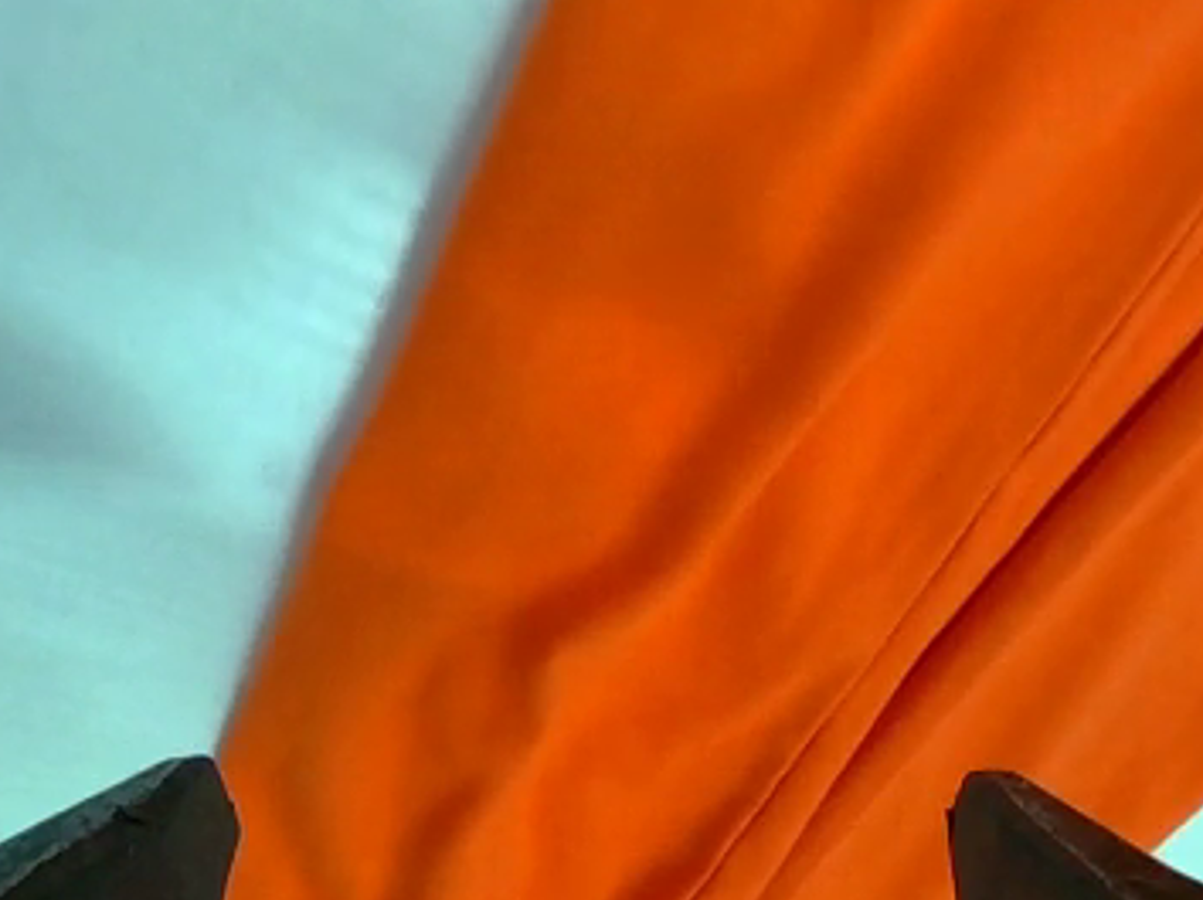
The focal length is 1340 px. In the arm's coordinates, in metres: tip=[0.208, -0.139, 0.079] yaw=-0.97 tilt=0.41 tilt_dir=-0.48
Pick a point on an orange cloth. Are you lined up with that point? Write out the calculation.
Orange cloth: pixel (1021, 263)
Going straight down, the gripper lands at: (449, 520)
Error right in the image: about 0.088 m
Error up in the image: about 0.027 m
Image right, in the arm's axes = (cos(yaw), sin(yaw)) = (cos(-0.97), sin(-0.97)) = (0.565, -0.825)
Image up, in the arm's axes = (-sin(yaw), cos(yaw)) = (0.825, 0.565)
Move = error right * image right + error up * image up = 0.088 * (0.565, -0.825) + 0.027 * (0.825, 0.565) = (0.072, -0.057) m
Goal = tip + move = (0.208, -0.139) + (0.072, -0.057) = (0.280, -0.196) m
Distance to move = sqrt(0.072^2 + (-0.057)^2) = 0.092 m
Lined up (within 0.02 m)? 0.092 >= 0.02, so no
